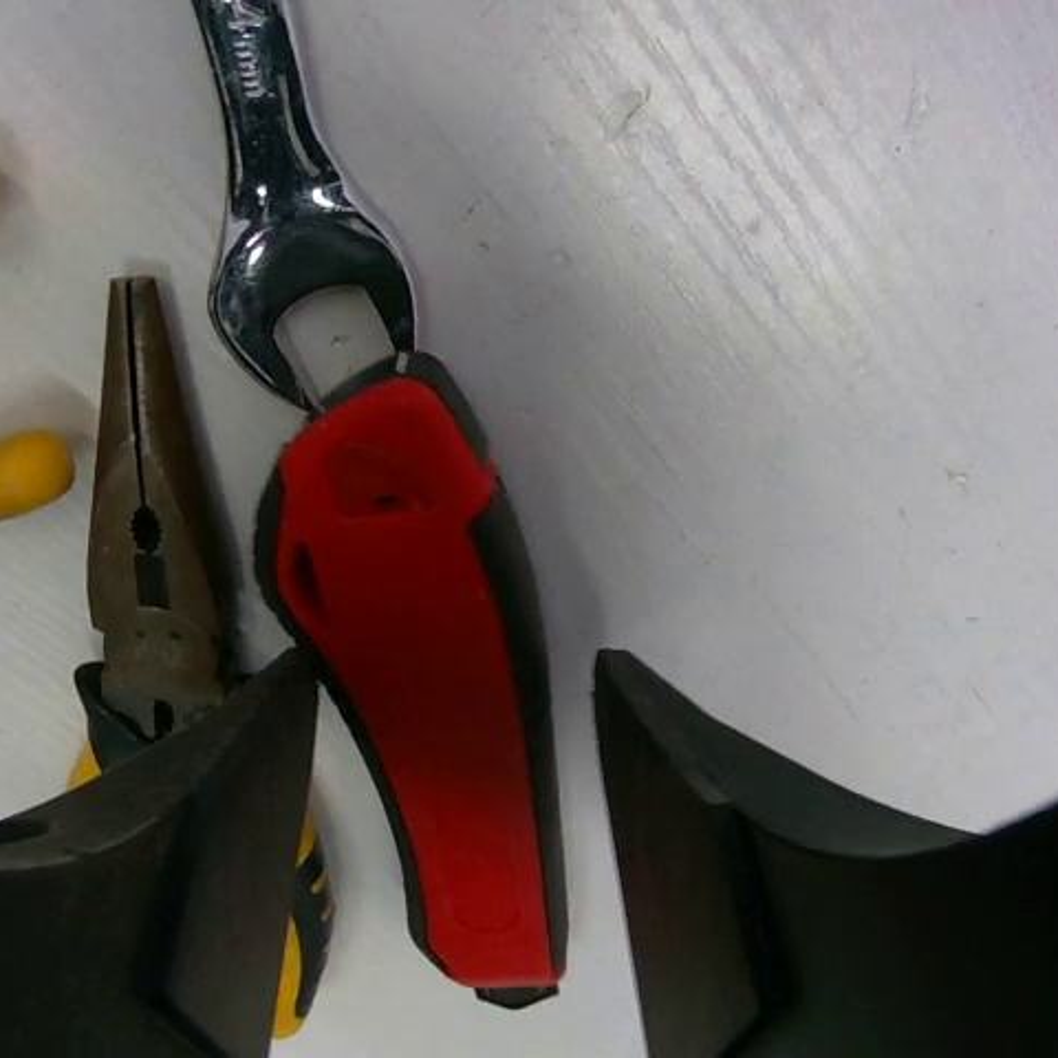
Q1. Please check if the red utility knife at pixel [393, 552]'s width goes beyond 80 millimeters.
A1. no

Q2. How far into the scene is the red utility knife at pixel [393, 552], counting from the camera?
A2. roughly 11.5 centimeters

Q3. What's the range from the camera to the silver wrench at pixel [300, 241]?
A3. roughly 11.5 centimeters

